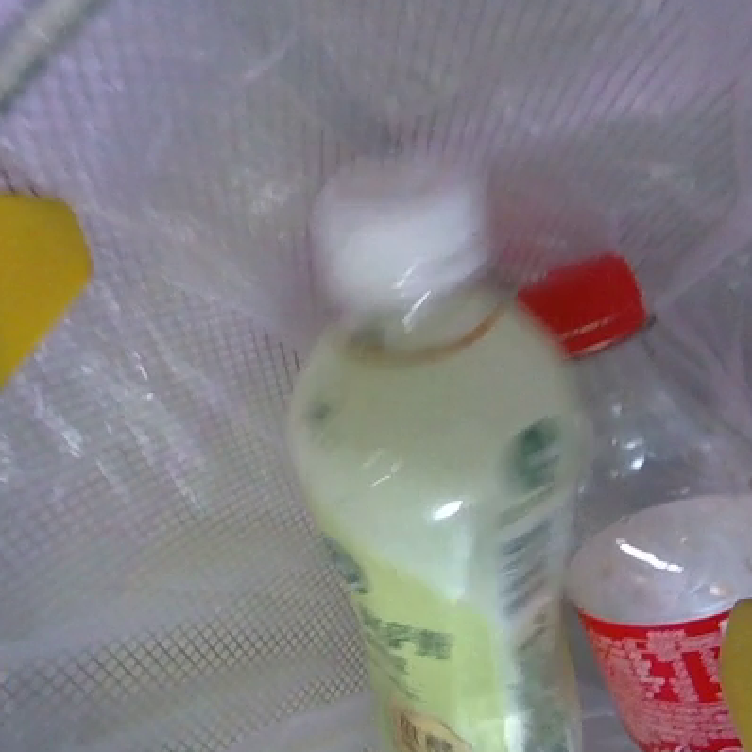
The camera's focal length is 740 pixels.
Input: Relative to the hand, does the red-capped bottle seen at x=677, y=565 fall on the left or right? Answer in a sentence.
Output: In this image, the red-capped bottle seen at x=677, y=565 sits on the gripper's right.
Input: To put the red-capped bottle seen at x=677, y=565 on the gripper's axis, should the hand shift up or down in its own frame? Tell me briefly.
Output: The gripper should go down.
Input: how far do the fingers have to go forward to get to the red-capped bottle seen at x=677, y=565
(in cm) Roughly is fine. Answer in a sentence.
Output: Along the tool axis, the red-capped bottle seen at x=677, y=565 sits beyond the tool tip by 7 centimeters.
